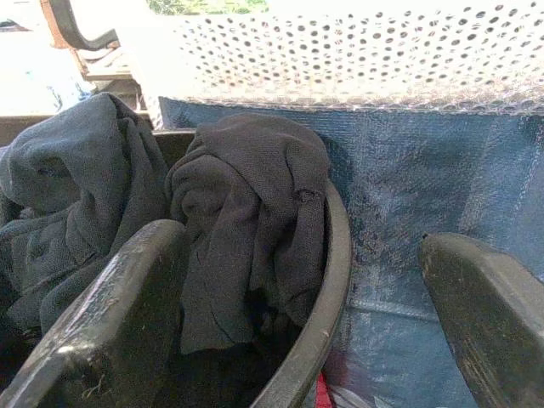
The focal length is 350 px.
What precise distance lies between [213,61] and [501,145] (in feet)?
0.724

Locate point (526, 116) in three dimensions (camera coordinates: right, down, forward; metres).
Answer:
(0.172, -0.061, 0.232)

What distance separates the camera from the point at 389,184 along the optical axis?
290 millimetres

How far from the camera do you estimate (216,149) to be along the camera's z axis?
7.58 inches

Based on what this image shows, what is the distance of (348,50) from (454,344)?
0.629ft

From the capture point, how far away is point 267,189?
17.1 cm

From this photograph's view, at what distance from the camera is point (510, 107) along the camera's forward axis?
0.750ft

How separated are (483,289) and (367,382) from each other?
0.431 metres

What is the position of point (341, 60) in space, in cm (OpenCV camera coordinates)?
(4.4, -9.5, 22.6)

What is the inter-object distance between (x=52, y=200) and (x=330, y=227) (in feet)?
0.587

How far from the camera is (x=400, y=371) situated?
1.339 feet

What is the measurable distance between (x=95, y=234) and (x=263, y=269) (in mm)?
108

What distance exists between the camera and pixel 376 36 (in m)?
0.210

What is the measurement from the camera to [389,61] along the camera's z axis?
0.718 feet

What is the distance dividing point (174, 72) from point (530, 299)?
270mm

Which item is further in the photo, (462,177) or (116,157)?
(462,177)

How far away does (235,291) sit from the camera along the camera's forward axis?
16.9cm

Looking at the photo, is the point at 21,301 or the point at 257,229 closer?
the point at 257,229

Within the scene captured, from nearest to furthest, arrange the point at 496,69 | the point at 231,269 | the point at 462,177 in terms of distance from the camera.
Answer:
1. the point at 231,269
2. the point at 496,69
3. the point at 462,177

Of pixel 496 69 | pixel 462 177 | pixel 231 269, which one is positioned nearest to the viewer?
pixel 231 269

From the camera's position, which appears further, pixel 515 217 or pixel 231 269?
pixel 515 217

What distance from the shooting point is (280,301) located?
164 millimetres

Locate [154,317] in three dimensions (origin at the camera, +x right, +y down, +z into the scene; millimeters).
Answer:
(-25, 23, 71)
